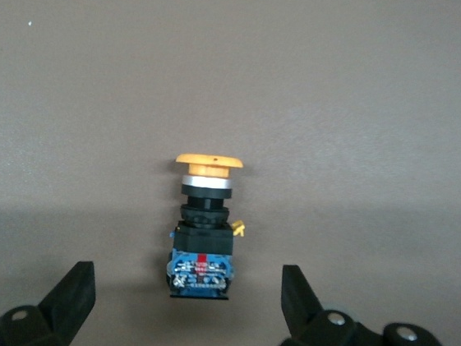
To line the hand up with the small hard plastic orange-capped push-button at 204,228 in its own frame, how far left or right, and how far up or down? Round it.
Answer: right: 1 centimeter, up: 3 centimeters
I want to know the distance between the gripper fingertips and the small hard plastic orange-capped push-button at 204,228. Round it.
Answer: 3 centimeters
